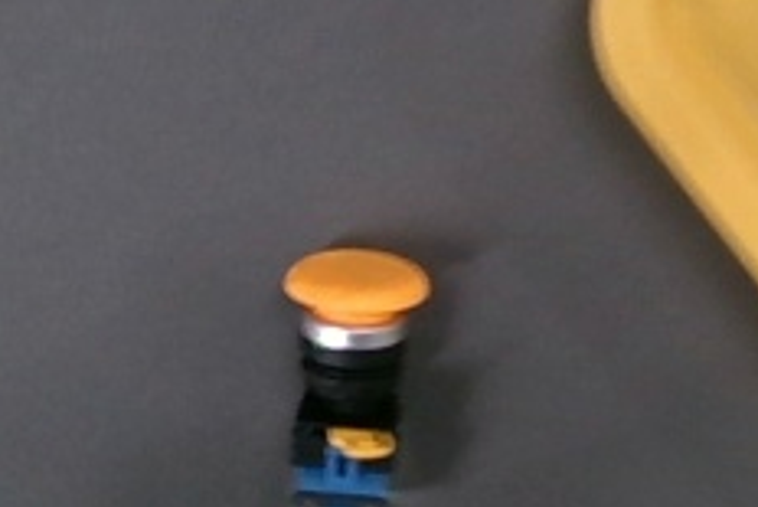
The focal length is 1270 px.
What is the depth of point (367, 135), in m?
0.357
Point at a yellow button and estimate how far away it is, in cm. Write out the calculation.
Pixel: (354, 286)
Opposite edges: (285, 287), (429, 287)
Size in the image = 429 - 285 = 144 px
Physical size ≈ 3.9 cm
Depth = focal length · physical size / size in the image = 1270 · 3.9 / 144 = 34.4 cm
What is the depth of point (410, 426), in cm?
37.8
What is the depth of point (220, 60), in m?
0.353
